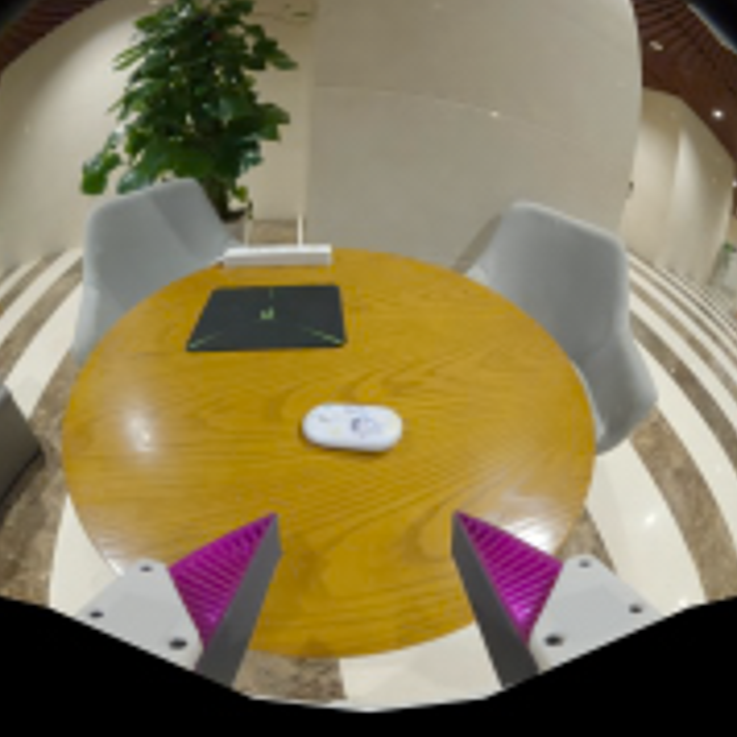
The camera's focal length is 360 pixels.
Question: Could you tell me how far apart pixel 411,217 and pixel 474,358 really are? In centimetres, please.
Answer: around 85.2 centimetres

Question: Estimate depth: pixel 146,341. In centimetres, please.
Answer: around 51.5 centimetres

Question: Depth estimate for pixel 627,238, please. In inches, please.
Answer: around 185.2 inches

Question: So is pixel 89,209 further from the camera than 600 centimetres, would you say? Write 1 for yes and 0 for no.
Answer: 0

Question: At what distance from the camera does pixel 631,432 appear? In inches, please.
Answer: around 31.7 inches

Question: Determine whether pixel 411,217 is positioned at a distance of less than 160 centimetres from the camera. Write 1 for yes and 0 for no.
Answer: 1

